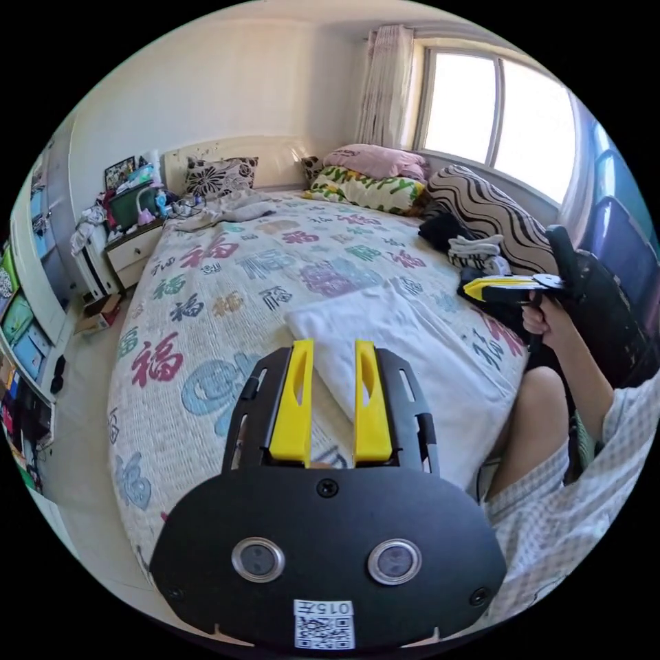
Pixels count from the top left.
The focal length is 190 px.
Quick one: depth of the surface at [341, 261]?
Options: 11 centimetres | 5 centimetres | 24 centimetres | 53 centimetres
53 centimetres
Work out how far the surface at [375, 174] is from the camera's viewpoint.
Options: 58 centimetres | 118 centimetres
118 centimetres
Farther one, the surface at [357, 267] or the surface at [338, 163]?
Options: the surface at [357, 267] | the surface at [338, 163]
the surface at [338, 163]
